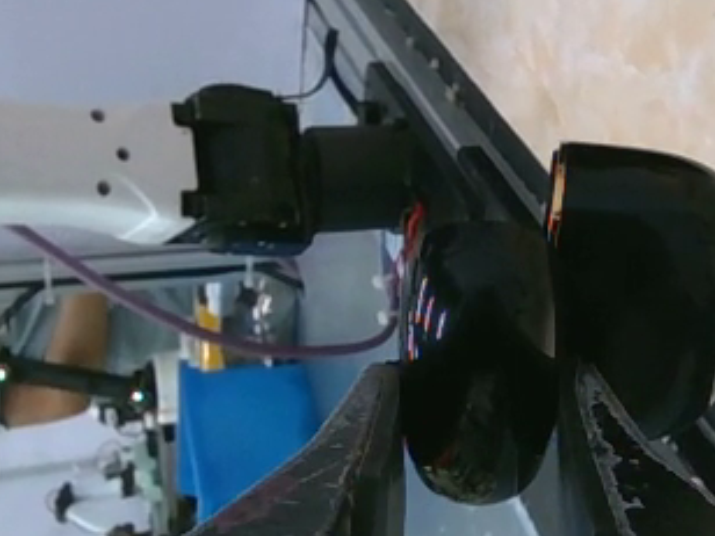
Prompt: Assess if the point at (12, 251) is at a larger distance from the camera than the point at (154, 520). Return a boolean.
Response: false

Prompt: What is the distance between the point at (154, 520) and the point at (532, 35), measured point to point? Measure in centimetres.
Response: 341.9 cm

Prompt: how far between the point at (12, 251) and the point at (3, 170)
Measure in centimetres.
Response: 49.1 cm

